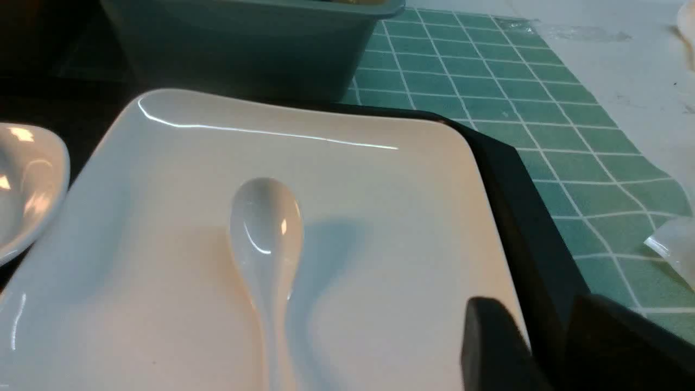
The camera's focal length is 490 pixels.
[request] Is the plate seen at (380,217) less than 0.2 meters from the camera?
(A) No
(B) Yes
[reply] A
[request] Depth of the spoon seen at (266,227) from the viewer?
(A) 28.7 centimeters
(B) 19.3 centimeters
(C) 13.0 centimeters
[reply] A
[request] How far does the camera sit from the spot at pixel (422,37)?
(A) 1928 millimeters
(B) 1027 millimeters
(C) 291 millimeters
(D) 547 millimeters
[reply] D
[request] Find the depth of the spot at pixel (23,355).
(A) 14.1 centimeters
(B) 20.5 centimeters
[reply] B
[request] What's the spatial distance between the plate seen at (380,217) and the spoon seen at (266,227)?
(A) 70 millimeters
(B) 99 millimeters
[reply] A
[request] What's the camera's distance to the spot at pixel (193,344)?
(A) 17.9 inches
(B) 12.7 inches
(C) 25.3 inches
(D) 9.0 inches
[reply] D
